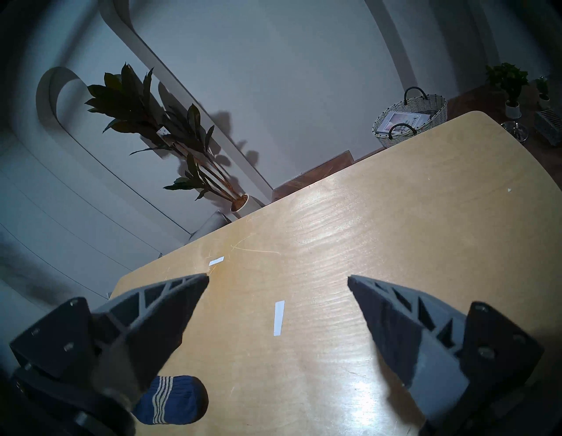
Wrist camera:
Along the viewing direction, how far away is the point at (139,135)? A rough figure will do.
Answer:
1774 millimeters.
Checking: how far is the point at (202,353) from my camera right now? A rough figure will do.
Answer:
305 millimeters.
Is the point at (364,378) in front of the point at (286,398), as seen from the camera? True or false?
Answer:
True.
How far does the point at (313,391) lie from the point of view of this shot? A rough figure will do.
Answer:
189 millimeters.
